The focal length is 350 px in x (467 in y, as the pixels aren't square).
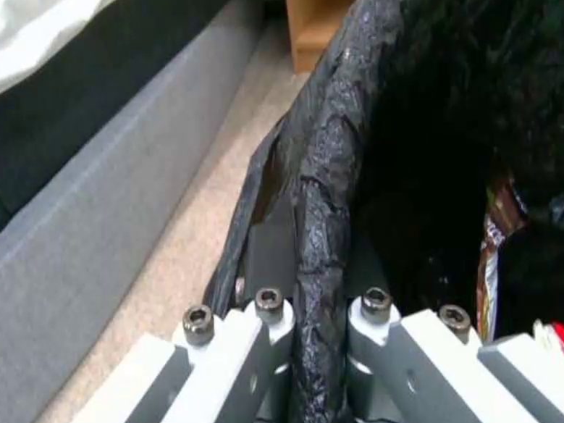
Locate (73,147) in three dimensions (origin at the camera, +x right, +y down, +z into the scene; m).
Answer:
(-0.300, -0.069, 0.498)

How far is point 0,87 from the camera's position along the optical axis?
37.3cm

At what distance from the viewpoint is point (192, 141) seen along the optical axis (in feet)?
2.409

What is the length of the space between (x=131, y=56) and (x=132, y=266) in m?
0.260

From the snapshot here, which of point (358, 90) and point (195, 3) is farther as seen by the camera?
point (195, 3)

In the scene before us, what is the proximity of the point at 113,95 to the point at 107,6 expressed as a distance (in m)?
0.098

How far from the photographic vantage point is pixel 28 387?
0.455 m

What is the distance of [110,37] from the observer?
0.522 m

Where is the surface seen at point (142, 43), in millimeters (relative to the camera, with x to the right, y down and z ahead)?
(-235, -213, 588)

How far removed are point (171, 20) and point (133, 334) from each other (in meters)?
0.420

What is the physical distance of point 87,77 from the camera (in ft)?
1.633

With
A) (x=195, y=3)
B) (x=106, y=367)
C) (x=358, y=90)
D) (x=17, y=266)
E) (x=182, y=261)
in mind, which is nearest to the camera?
(x=358, y=90)

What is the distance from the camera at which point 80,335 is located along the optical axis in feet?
1.683

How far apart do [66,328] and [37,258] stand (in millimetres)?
92

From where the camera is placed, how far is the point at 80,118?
19.73 inches

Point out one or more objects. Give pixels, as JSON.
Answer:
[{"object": "wrapper", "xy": [494, 237]}]

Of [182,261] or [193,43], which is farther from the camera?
[193,43]

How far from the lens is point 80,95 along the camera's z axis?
49.2 cm
